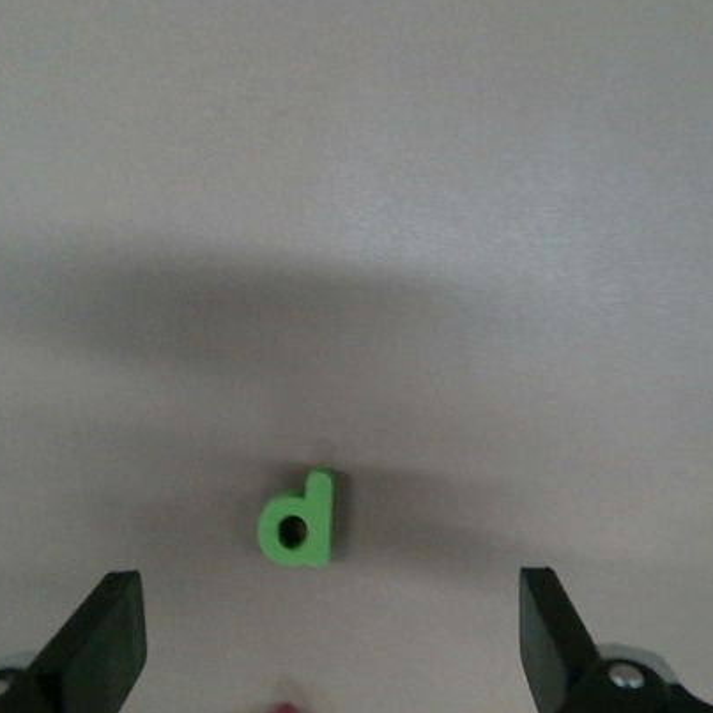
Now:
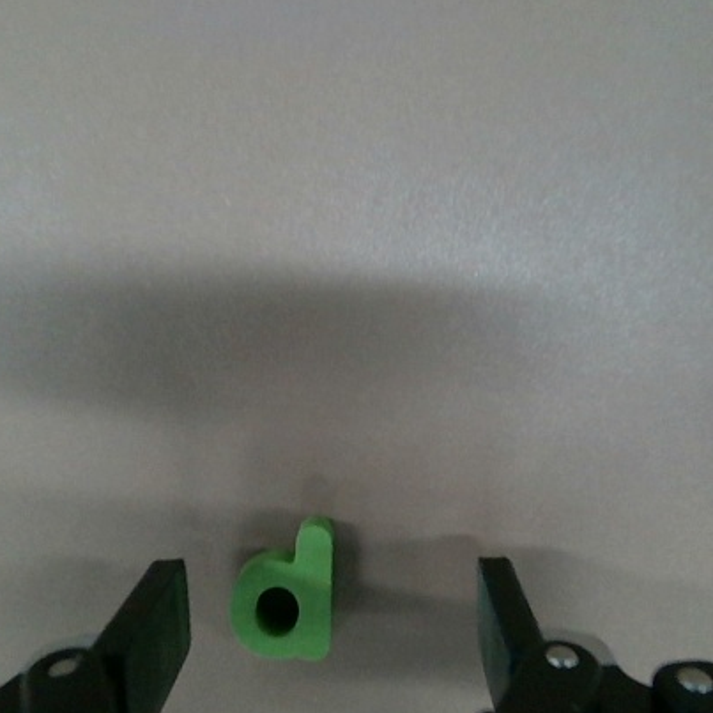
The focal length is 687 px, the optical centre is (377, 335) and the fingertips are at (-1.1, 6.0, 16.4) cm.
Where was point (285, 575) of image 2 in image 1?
[299, 507]
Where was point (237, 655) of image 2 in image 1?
[261, 561]
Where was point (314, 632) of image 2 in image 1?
[319, 548]
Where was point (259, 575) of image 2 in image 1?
[279, 506]
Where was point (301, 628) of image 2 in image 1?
[310, 545]
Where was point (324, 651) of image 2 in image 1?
[326, 562]
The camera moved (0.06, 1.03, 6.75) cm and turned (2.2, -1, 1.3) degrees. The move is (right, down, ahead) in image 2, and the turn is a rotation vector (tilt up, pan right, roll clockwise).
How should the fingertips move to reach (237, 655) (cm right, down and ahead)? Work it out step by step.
In image 1: (261, 561)
Lens distortion: small
Without the rotation = (261, 561) rotated by (-2.2, 1, -1.3) degrees = (277, 592)
Parallax in y = 592 − 655 = -63 px
Pixels from centre = 592 − 335 = 257 px
Depth = (focal length × move down − pixels from centre × move ahead) / parallax = (687 × 1.03 − 257 × 6.75) / (-63) = (707.61 − 1734.75) / (-63) = -1027.14 / (-63) = 16.3 cm
Right of the camera = (x − centre x) × depth / focal length = (237 − 377) × 16.3 / 687 = -3.3 cm
Down from the camera = (y − centre y) × depth / focal length = (655 − 335) × 16.3 / 687 = 7.6 cm
From the fingertips = (right, down, depth) − fingertips = (-3.3, 7.6, 16.3) − (-1.1, 6.0, 16.4) = (-2.2, 1.6, -0.1) cm
If I closed now, would that point be between the fingertips? maybe
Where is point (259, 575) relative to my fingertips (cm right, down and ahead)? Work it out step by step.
In image 1: (279, 506)
Lens distortion: small
Without the rotation = (279, 506) rotated by (-2.2, 1, -1.3) degrees = (294, 536)
Parallax in y = 536 − 575 = -39 px
Pixels from centre = 536 − 335 = 201 px
Depth = (focal length × move down − pixels from centre × move ahead) / parallax = (687 × 1.03 − 201 × 6.75) / (-39) = (707.61 − 1356.75) / (-39) = -649.14 / (-39) = 16.6 cm
Right of the camera = (x − centre x) × depth / focal length = (259 − 377) × 16.6 / 687 = -2.9 cm
Down from the camera = (y − centre y) × depth / focal length = (575 − 335) × 16.6 / 687 = 5.8 cm
From the fingertips = (right, down, depth) − fingertips = (-2.9, 5.8, 16.6) − (-1.1, 6.0, 16.4) = (-1.8, -0.2, 0.2) cm
If I closed now, would that point be between the fingertips? yes
